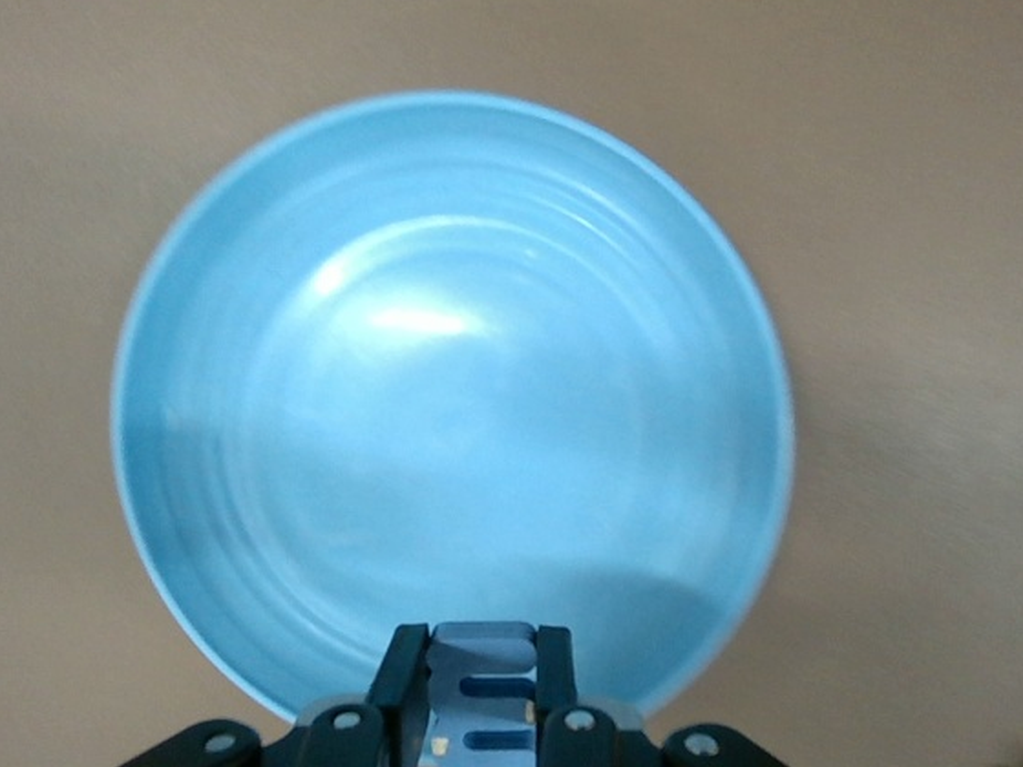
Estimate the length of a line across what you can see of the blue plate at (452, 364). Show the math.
Real span ≈ 19.7 cm
Edges: (113, 408), (787, 398)
Span in the image = √((787 − 113)² + (408 − 398)²) = 674 px
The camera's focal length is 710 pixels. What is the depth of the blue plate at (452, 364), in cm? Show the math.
Distance = focal length × real span / span in the image = 710 × 19.7 / 674 = 20.8 cm
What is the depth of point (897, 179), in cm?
21.4
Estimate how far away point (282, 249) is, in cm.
21.5
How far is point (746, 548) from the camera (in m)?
0.21
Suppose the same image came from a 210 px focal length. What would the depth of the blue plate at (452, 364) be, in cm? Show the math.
Distance = focal length × real span / span in the image = 210 × 19.7 / 674 = 6.1 cm
